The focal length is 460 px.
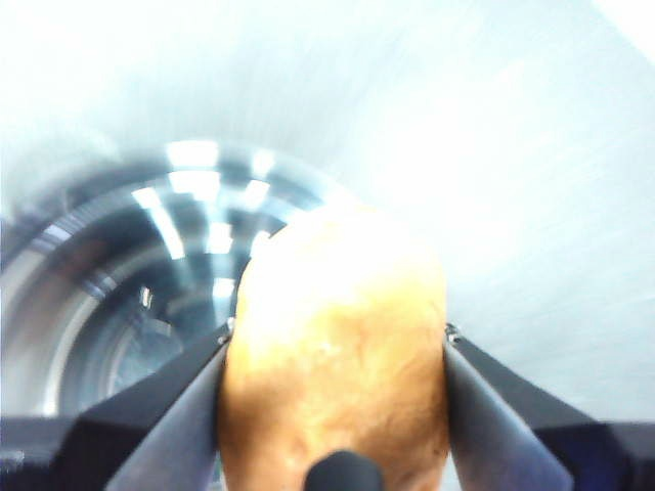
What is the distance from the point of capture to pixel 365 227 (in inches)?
4.40

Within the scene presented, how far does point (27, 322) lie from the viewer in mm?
240

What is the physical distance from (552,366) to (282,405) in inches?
13.87

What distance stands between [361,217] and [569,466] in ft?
0.221

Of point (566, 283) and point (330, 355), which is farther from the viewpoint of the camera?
point (566, 283)

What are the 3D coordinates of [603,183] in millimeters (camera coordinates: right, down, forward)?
(260, -59, 451)

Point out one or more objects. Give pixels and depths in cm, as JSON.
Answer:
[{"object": "potato", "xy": [333, 349], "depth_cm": 9.2}]

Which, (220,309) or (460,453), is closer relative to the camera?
(460,453)

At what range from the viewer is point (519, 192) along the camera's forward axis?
43.5 centimetres

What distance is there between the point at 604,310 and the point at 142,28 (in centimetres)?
48.9

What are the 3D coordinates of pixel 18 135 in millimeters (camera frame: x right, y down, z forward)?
(-262, -90, 383)

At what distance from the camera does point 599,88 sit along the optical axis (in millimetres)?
492

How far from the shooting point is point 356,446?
0.301ft

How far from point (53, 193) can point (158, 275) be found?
9.0cm

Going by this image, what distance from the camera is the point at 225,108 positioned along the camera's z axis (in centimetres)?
41.8

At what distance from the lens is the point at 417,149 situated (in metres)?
0.435

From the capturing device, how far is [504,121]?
0.460 m

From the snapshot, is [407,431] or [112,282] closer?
[407,431]
